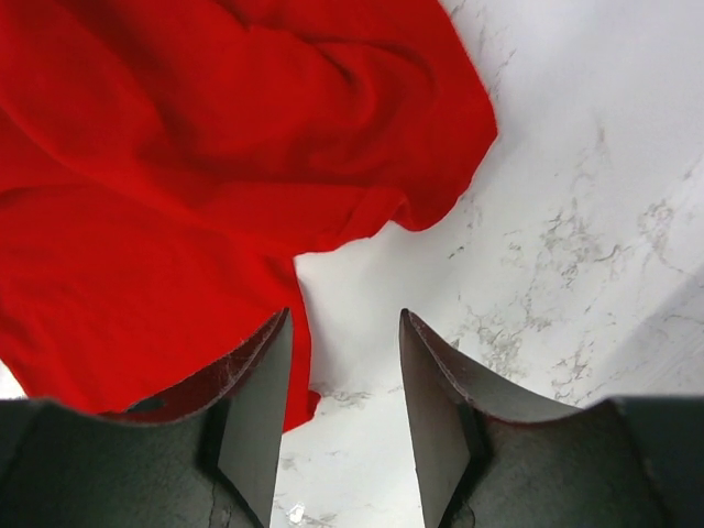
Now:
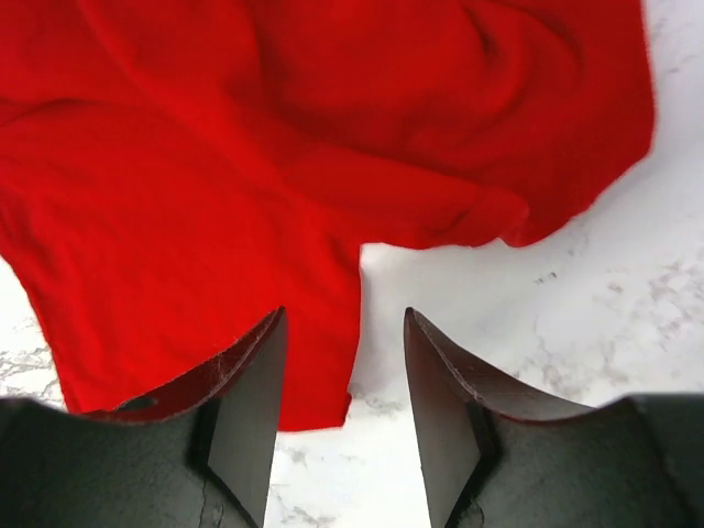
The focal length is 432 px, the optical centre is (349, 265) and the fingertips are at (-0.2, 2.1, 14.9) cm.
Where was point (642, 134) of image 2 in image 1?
[490, 120]
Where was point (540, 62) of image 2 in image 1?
[394, 80]
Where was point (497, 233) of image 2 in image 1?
[385, 222]
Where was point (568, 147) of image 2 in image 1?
[437, 142]
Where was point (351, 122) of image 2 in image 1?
[252, 160]
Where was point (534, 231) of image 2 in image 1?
[430, 215]
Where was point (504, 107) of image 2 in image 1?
[373, 122]
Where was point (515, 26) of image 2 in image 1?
[362, 57]
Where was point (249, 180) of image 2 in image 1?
[184, 225]
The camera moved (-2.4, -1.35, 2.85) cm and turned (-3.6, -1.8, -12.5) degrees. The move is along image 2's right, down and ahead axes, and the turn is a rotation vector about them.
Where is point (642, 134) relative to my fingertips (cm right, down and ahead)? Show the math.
Match in image 1: (490, 120)
Lens distortion: small
With the camera's turn undone = (490, 120) rotated by (3.6, 1.8, 12.5) degrees = (540, 124)
Parallax in x = 540 - 642 = -102 px
Pixels from centre = 540 - 349 = 191 px
Depth = (focal length · move right - pixels from centre · move ahead) / parallax = (432 · (-2.4) - 191 · 2.85) / (-102) = (-1036.8 - 544.35) / (-102) = -1581.15 / (-102) = 15.5 cm
Right of the camera ≈ 10.7 cm
Down from the camera ≈ -4.7 cm
From the fingertips = (right, down, depth) - fingertips = (10.7, -4.7, 15.5) - (-0.2, 2.1, 14.9) = (10.9, -6.8, 0.6) cm
Would closing now pinch that exact spot? no
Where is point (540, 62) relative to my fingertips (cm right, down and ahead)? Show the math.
Match in image 1: (394, 80)
Lens distortion: small
With the camera's turn undone = (394, 80) rotated by (3.6, 1.8, 12.5) degrees = (453, 62)
Parallax in x = 453 - 540 = -87 px
Pixels from centre = 453 - 349 = 104 px
Depth = (focal length · move right - pixels from centre · move ahead) / parallax = (432 · (-2.4) - 104 · 2.85) / (-87) = (-1036.8 - 296.4) / (-87) = -1333.2 / (-87) = 15.3 cm
Right of the camera = (x - centre x) · depth / focal length = (540 - 349) · 15.3 / 432 = 6.8 cm
Down from the camera = (y - centre y) · depth / focal length = (62 - 265) · 15.3 / 432 = -7.2 cm
From the fingertips = (right, down, depth) - fingertips = (6.8, -7.2, 15.3) - (-0.2, 2.1, 14.9) = (7.0, -9.3, 0.4) cm
Would closing now pinch that exact spot? no
